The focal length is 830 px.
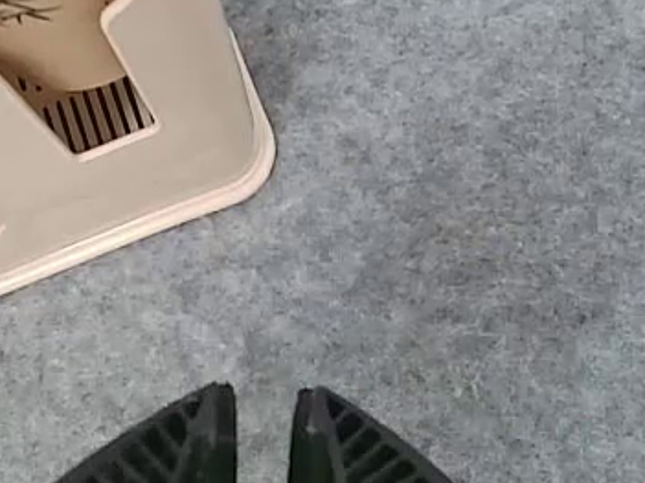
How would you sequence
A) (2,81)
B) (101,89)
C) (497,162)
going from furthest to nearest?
1. (497,162)
2. (101,89)
3. (2,81)

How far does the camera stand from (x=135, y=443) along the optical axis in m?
0.113

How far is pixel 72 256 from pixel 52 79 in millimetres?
73

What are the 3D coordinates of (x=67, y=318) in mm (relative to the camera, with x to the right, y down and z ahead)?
(-78, 24, 250)

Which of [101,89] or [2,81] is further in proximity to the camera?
[101,89]

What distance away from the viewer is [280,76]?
0.270 m

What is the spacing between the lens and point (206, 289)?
249mm

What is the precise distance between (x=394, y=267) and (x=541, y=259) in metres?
0.043

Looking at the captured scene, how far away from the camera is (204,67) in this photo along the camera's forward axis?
0.655ft

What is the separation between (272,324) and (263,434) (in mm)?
32

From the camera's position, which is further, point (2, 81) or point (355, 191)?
point (355, 191)

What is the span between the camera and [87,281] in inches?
9.97

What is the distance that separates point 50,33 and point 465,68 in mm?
134

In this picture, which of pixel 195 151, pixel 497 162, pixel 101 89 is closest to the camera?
pixel 101 89

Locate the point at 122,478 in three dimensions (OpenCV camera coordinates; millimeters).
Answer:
(-26, 31, 107)

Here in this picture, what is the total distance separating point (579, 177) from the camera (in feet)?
0.822

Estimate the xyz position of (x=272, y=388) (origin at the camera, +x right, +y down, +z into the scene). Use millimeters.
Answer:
(-14, 43, 238)

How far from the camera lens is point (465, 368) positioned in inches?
9.25

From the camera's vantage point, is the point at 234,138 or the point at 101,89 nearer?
the point at 101,89

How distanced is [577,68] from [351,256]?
92mm

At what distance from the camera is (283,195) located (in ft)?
0.843

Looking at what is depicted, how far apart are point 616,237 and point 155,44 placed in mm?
143

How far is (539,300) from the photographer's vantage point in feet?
0.785
